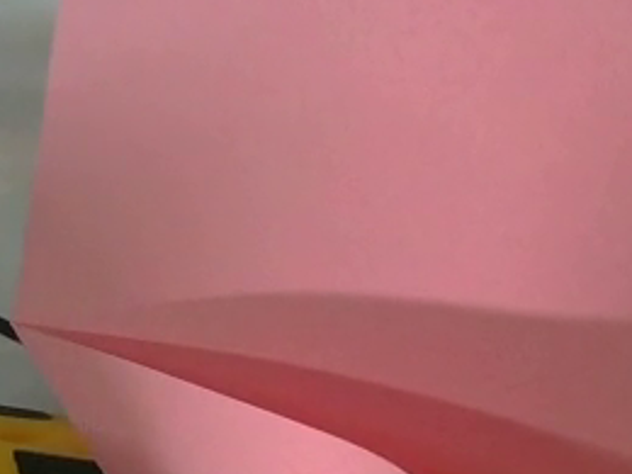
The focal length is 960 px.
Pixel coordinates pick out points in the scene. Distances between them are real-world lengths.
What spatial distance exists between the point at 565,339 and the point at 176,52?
8.8 centimetres

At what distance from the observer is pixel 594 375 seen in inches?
4.05

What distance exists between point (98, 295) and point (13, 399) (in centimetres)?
5.6

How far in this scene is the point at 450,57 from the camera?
0.390ft

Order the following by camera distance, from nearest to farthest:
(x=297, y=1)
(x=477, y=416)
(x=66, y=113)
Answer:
(x=477, y=416), (x=297, y=1), (x=66, y=113)

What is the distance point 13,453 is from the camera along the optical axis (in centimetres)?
15.0

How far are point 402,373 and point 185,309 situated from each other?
0.162 feet

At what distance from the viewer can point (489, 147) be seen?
0.114m

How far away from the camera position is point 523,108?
0.110m

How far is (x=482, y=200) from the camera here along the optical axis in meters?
0.114

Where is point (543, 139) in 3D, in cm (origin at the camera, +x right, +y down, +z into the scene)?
(2.6, -1.1, 10.9)

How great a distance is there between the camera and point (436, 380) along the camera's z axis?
4.68 inches

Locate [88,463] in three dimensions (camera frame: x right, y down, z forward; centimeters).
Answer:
(-3.4, 3.4, 14.8)

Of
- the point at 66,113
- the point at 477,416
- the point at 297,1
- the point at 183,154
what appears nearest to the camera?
the point at 477,416

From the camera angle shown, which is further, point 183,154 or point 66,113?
point 66,113

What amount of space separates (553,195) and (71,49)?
116 millimetres

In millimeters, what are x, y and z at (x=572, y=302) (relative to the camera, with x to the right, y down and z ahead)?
(29, 7, 105)

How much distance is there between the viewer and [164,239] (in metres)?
0.167

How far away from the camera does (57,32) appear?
0.645 feet

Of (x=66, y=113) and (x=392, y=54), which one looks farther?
(x=66, y=113)

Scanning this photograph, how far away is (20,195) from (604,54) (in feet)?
0.498
